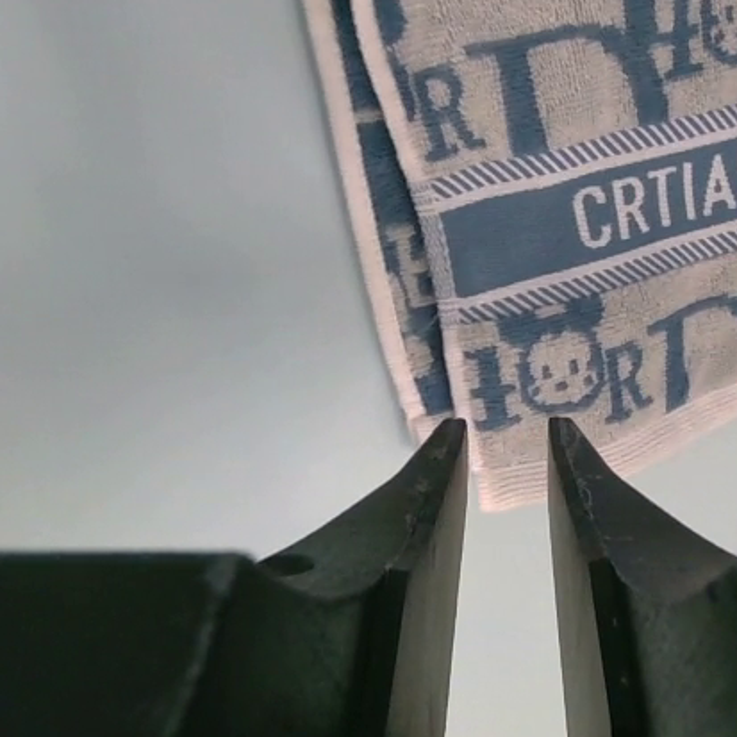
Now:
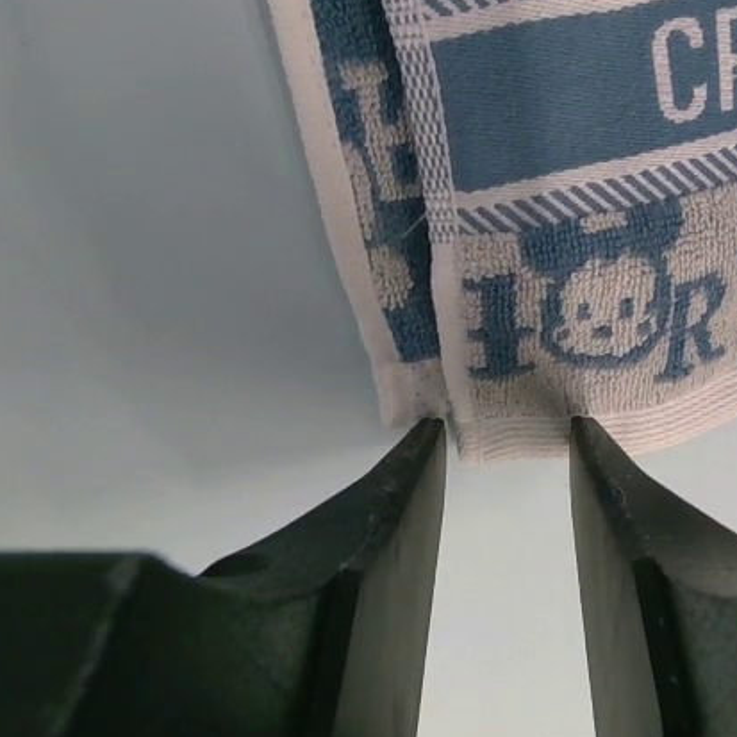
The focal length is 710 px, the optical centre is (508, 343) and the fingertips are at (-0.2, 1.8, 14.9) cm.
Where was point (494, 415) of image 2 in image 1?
[498, 465]
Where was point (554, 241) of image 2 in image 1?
[519, 324]
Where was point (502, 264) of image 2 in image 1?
[487, 340]
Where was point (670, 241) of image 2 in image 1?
[596, 321]
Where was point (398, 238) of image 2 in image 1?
[423, 330]
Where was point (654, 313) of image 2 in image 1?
[593, 369]
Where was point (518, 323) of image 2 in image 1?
[503, 381]
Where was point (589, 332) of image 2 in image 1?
[553, 387]
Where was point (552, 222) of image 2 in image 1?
[517, 312]
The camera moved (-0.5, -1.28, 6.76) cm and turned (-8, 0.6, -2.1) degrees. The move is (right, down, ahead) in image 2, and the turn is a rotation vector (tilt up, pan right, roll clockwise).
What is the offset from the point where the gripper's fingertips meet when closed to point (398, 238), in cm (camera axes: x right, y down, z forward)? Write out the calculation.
In image 1: (423, 330)
Lens distortion: small
Corrected for the turn = (423, 330) rotated by (8, -0.6, 2.1) degrees = (417, 227)
Parallax in x = 417 - 398 = 19 px
Pixels from centre = 417 - 508 = -91 px
Depth = (focal length * move right - pixels from centre * move ahead) / parallax = (710 * (-0.5) - (-91) * 6.76) / 19 = (-355 - (-615.16)) / 19 = 260.16 / 19 = 13.7 cm
Right of the camera = (x - centre x) * depth / focal length = (398 - 508) * 13.7 / 710 = -2.1 cm
Down from the camera = (y - centre y) * depth / focal length = (238 - 343) * 13.7 / 710 = -2.0 cm
From the fingertips = (right, down, depth) - fingertips = (-2.1, -2.0, 13.7) - (-0.2, 1.8, 14.9) = (-1.9, -3.8, -1.2) cm
Between the fingers? no
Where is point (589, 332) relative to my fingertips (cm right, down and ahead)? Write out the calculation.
In image 1: (553, 387)
Lens distortion: small
Corrected for the turn = (553, 387) rotated by (8, -0.6, 2.1) degrees = (546, 289)
Parallax in x = 546 - 589 = -43 px
Pixels from centre = 546 - 508 = 38 px
Depth = (focal length * move right - pixels from centre * move ahead) / parallax = (710 * (-0.5) - 38 * 6.76) / (-43) = (-355 - 256.88) / (-43) = -611.88 / (-43) = 14.2 cm
Right of the camera = (x - centre x) * depth / focal length = (589 - 508) * 14.2 / 710 = 1.6 cm
Down from the camera = (y - centre y) * depth / focal length = (332 - 343) * 14.2 / 710 = -0.2 cm
From the fingertips = (right, down, depth) - fingertips = (1.6, -0.2, 14.2) - (-0.2, 1.8, 14.9) = (1.8, -2.0, -0.7) cm
Between the fingers? no
